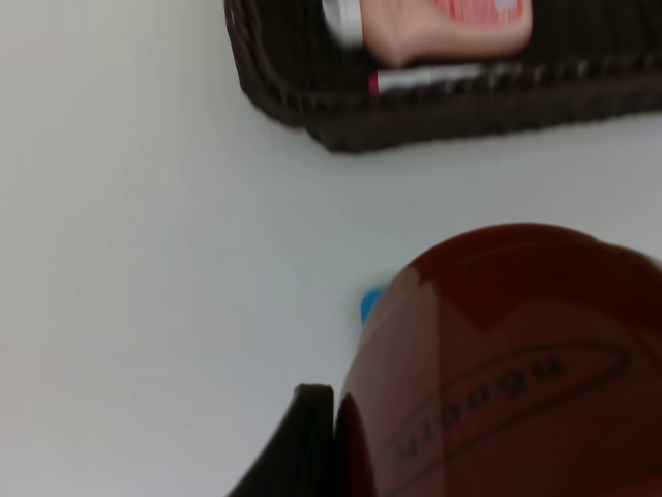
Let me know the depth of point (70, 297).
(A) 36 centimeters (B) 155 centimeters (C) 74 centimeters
A
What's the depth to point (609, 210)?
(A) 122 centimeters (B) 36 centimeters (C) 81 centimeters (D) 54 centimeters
B
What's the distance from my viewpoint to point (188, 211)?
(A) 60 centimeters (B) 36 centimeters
B
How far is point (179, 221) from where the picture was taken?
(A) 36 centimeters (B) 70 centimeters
A
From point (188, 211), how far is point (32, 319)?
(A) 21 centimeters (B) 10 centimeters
B
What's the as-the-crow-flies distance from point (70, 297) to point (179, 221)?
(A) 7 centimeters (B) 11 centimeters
A
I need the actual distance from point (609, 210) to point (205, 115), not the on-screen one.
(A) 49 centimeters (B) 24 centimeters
B
